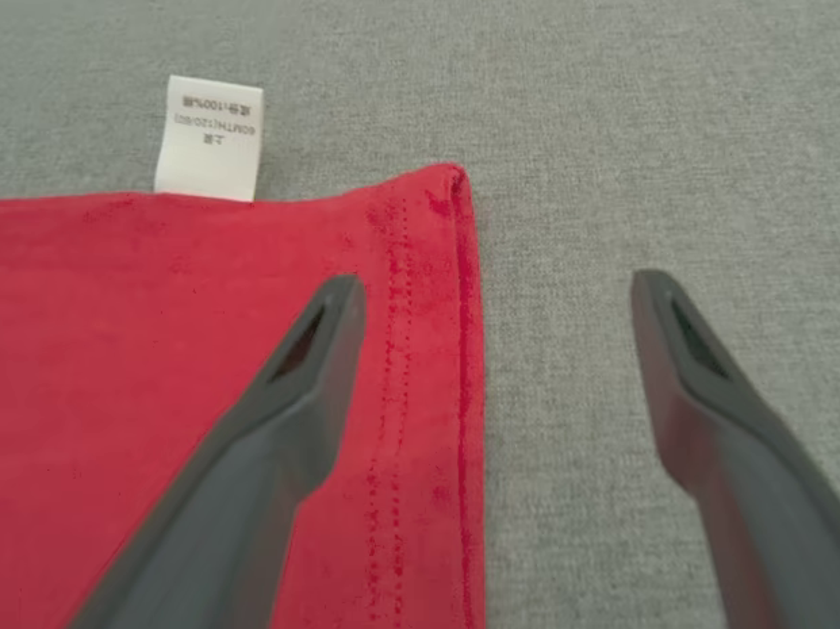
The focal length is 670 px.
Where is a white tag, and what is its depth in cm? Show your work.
Location: (211, 138)
Endpoints: (203, 195), (219, 81)
Apparent size = sqrt((219 - 203)^2 + (195 - 81)^2) = 115 px
Physical size ≈ 3.2 cm
Distance = focal length * physical size / apparent size = 670 * 3.2 / 115 = 18.6 cm
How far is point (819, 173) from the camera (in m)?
0.188
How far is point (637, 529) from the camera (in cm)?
13.1
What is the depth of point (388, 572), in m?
0.126
